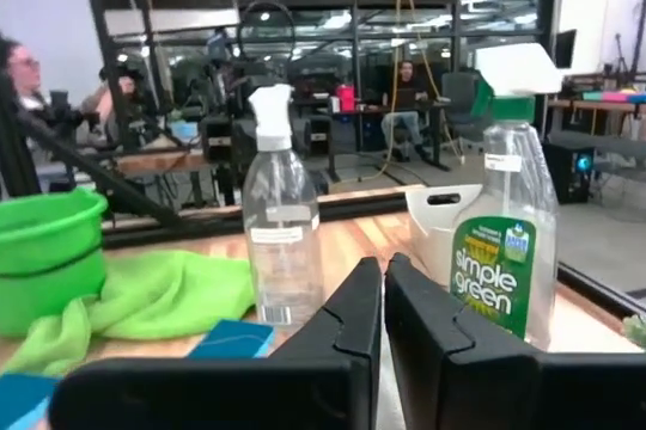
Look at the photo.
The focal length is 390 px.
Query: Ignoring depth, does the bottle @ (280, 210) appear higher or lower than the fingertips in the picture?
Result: In the picture, the bottle @ (280, 210) appears higher than the fingertips.
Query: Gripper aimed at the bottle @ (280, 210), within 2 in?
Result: Nope
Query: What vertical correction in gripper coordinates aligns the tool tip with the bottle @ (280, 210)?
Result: The up/down offset of the bottle @ (280, 210) from the tool axis, in the gripper frame, is 7.6 cm down.
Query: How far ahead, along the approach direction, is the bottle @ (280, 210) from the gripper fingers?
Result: About 25.8 cm.
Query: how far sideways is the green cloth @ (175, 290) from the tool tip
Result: 23.2 cm to the left to line up with the green cloth @ (175, 290).
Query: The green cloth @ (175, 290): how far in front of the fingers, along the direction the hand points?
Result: The green cloth @ (175, 290): 32.0 cm.
